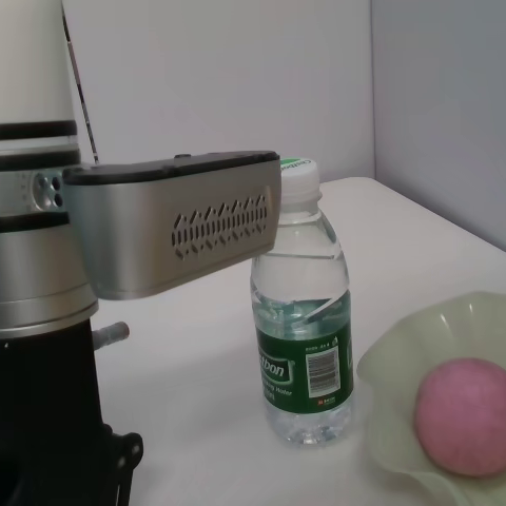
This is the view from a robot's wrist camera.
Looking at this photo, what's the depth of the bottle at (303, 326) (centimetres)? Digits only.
37.3
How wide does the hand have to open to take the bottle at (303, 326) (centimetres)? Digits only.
6.0
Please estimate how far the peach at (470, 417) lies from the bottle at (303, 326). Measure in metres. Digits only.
0.105
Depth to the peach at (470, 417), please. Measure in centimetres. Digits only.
35.2
